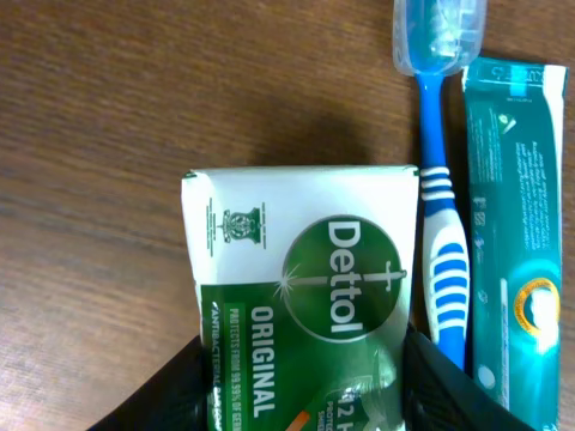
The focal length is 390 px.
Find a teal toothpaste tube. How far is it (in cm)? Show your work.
Location: (512, 90)
Endpoints: (471, 243), (561, 245)
Apparent span = sqrt((561 - 471)^2 + (245 - 243)^2) = 90 px
Actual span ≈ 2.4 cm
Depth = focal length * actual span / apparent span = 390 * 2.4 / 90 = 10.4 cm
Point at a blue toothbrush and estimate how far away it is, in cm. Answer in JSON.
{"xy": [437, 24], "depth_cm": 9.7}
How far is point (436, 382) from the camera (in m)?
0.068
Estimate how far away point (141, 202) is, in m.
0.118
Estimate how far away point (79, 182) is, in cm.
11.7
